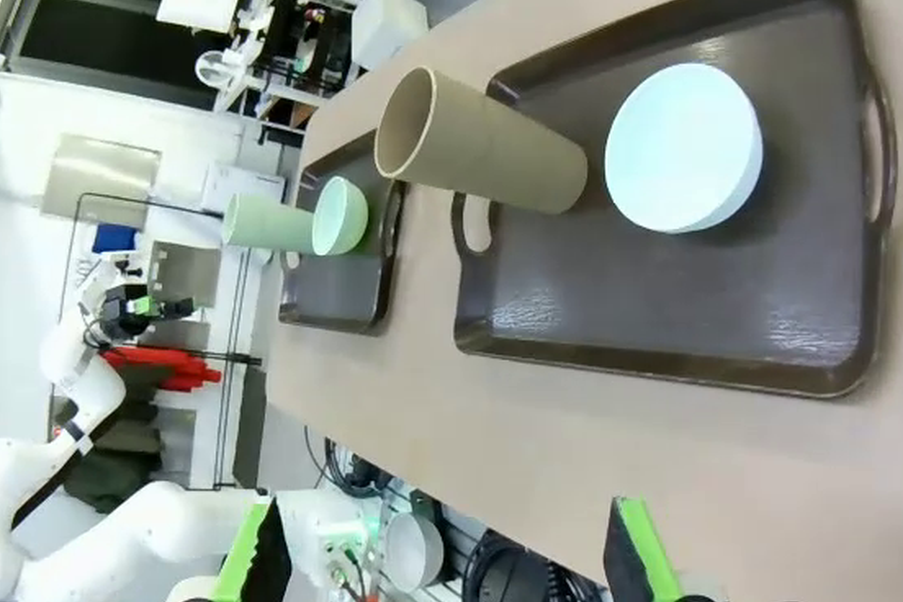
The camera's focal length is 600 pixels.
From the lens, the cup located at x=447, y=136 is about 0.386 meters away.
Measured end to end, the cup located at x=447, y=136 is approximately 0.170 meters.
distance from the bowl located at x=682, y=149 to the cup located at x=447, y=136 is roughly 0.156 meters
